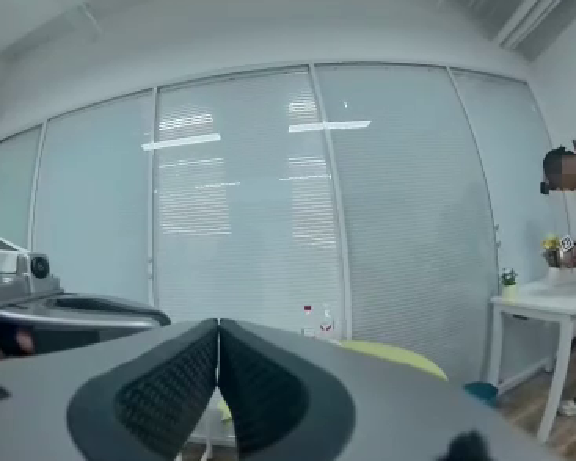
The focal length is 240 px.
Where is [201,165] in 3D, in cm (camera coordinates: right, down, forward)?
(-52.0, -40.2, 134.6)

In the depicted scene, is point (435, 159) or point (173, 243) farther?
point (435, 159)

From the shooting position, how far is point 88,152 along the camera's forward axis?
1.25 m

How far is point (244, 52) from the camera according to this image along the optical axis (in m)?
1.42

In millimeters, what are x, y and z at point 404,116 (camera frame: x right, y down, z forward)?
(817, -730, 1498)

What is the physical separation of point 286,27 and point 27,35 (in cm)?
282.0

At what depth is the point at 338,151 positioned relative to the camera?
1437 millimetres

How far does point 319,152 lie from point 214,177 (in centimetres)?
65.9

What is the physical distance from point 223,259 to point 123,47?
6.493 feet

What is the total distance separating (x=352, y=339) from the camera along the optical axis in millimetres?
1368

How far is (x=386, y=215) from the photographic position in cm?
143.7

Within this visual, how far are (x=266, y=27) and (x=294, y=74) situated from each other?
1.699 feet

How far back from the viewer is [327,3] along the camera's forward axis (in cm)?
152.4

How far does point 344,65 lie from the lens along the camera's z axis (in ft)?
4.89

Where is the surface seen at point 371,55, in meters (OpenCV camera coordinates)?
(0.691, -1.247, 1.516)

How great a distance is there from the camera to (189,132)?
4.425 feet

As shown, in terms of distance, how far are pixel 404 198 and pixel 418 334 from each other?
0.82 meters

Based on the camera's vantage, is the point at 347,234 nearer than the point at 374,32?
Yes

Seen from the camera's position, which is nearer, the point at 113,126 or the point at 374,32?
the point at 113,126

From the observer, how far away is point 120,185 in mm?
1269

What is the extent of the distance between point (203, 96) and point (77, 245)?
1391mm
